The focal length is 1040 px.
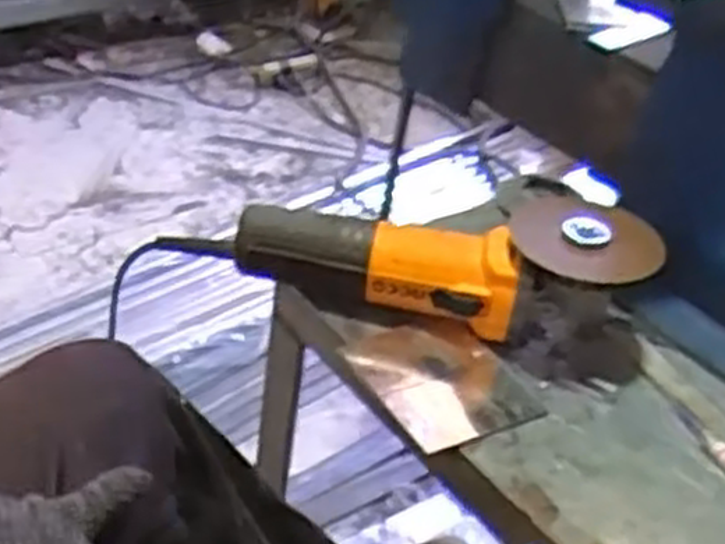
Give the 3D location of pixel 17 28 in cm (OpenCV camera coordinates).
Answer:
(-71.9, -50.9, 208.3)

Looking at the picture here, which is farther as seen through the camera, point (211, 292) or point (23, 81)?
point (23, 81)

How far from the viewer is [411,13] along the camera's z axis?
3.370ft

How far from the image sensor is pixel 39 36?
6.929 feet

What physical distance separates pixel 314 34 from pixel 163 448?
1.899m

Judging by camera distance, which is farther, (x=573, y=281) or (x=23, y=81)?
(x=23, y=81)

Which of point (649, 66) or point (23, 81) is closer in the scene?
point (649, 66)

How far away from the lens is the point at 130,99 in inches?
81.40

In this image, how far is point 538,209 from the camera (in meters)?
0.786

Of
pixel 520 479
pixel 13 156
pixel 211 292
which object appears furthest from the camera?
pixel 13 156

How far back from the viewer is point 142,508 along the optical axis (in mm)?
577

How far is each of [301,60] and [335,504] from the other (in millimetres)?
1166

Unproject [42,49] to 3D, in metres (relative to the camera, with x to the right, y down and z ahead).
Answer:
(-0.679, -0.474, 2.131)

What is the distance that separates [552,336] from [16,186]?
1.285 m

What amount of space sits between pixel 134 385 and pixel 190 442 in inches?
2.87

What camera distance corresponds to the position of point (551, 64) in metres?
0.885

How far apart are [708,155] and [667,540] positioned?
26.3cm

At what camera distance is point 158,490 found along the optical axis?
1.938 ft

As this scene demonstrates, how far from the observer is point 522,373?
74.6cm

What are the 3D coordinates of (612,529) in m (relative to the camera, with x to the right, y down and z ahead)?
(0.147, 0.153, 0.651)

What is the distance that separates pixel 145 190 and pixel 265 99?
412 millimetres

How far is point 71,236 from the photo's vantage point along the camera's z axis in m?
1.683

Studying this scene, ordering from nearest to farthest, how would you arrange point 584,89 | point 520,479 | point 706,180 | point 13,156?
point 520,479 → point 706,180 → point 584,89 → point 13,156
